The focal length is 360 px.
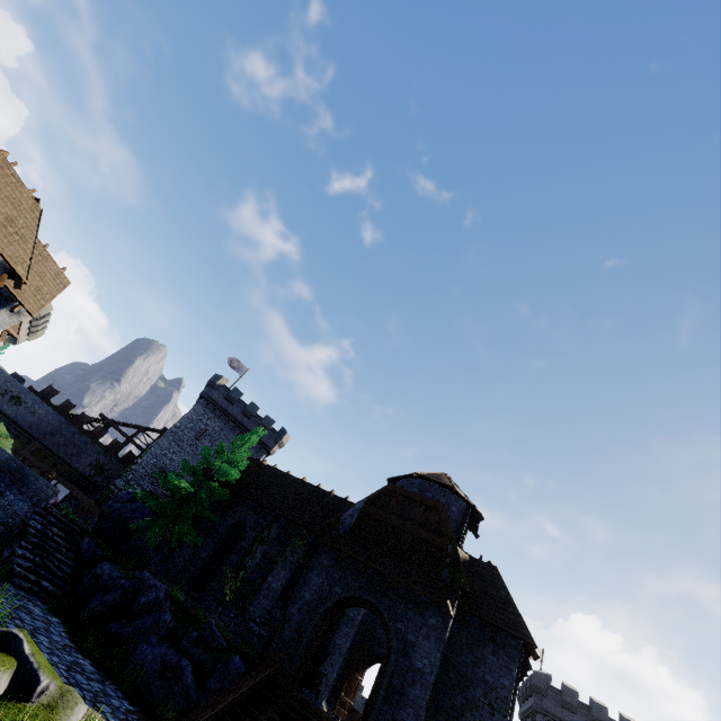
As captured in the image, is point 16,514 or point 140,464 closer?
point 16,514

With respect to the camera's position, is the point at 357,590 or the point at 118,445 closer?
the point at 357,590

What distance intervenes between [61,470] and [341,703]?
2927 cm

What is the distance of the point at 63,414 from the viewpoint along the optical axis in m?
36.2

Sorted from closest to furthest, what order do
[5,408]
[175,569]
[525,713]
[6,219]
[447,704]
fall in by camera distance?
[447,704] < [6,219] < [175,569] < [5,408] < [525,713]

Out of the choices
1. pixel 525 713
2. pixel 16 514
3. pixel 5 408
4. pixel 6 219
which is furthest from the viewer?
pixel 525 713

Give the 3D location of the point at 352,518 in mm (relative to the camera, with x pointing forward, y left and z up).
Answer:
(17891, 419, -7855)

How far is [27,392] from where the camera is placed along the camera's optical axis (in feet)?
113

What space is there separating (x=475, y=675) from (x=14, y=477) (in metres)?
21.3

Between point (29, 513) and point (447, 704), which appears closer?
point (29, 513)

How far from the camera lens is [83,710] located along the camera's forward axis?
6.52 metres

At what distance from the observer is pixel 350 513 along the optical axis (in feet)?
59.4

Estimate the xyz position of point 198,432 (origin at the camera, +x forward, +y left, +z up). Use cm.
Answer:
(3991, 1790, -792)

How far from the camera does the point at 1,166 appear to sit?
16.5m

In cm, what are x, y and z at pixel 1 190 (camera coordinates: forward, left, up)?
(1625, 1617, 764)

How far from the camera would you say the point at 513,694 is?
1503 centimetres

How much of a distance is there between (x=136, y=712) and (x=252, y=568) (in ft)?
36.0

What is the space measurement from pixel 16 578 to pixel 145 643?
493cm

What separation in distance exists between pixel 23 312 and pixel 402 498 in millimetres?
22498

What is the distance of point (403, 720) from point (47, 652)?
11.1 meters

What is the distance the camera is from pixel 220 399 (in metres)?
42.0

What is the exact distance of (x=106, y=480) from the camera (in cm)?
3572

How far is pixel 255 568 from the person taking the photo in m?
19.7
